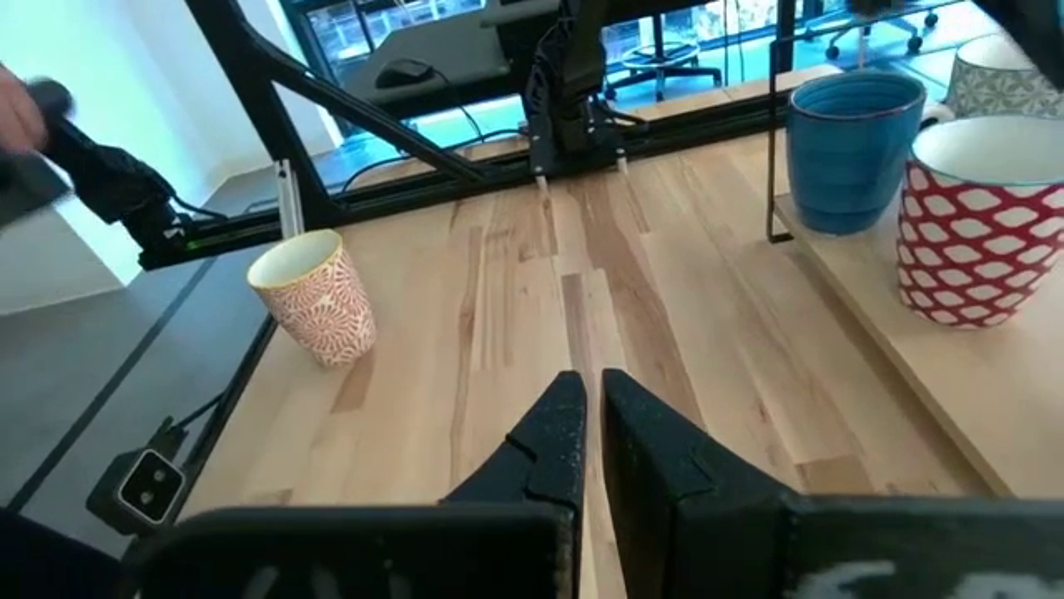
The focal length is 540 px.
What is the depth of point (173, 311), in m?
2.447
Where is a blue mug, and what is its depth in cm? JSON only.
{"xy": [837, 173], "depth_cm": 38.6}
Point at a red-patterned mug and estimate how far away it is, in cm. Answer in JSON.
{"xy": [981, 215], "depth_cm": 27.6}
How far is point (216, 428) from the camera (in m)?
0.477
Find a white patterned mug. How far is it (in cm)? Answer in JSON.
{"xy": [999, 85], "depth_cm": 36.1}
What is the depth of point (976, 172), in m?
0.311
